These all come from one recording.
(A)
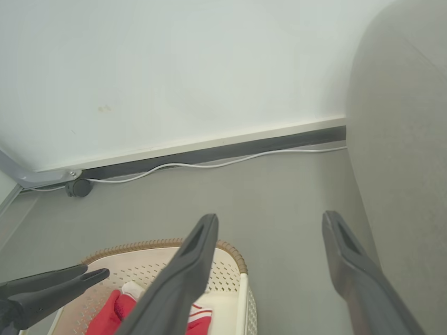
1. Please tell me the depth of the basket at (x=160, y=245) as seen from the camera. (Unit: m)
0.410
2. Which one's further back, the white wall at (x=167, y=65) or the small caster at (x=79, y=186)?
small caster
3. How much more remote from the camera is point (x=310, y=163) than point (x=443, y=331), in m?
0.506
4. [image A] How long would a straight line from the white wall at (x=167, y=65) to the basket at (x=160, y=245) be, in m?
0.401
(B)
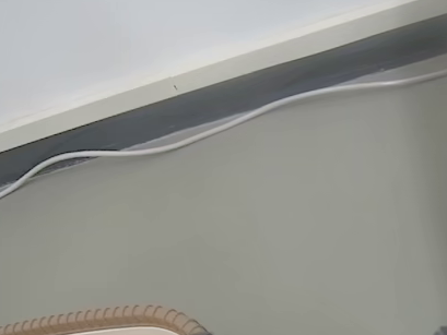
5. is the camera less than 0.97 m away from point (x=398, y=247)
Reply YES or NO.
YES.
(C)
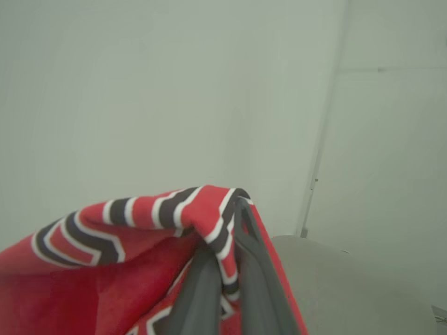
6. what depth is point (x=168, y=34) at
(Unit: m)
0.437
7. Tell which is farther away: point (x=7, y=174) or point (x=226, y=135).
point (x=226, y=135)
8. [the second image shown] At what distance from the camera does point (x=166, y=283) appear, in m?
0.549
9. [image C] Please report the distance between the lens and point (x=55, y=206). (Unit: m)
0.396
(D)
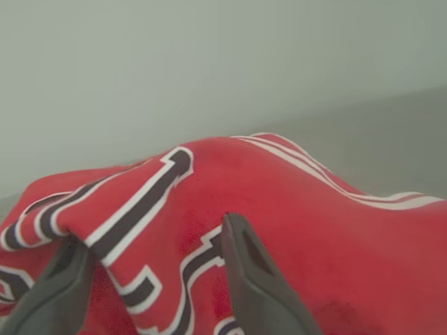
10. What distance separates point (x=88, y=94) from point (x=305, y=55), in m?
0.358
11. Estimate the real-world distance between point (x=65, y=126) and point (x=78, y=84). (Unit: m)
0.056
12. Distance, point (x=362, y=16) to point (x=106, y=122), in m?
0.455
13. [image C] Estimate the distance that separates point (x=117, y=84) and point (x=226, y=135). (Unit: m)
0.281
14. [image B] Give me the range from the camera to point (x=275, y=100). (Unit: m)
0.679
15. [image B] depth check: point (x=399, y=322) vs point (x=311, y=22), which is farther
point (x=311, y=22)
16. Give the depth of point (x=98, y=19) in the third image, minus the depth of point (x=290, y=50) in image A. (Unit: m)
-0.190
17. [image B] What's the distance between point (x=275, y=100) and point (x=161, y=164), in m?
0.158
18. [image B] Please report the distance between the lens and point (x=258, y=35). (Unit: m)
0.641
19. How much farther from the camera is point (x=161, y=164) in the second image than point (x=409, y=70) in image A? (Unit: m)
0.464
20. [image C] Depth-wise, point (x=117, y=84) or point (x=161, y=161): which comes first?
point (x=117, y=84)
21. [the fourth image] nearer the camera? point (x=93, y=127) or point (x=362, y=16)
point (x=93, y=127)
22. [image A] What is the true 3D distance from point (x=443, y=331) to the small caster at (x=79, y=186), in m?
0.912
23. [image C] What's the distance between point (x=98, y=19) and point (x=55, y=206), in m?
0.315
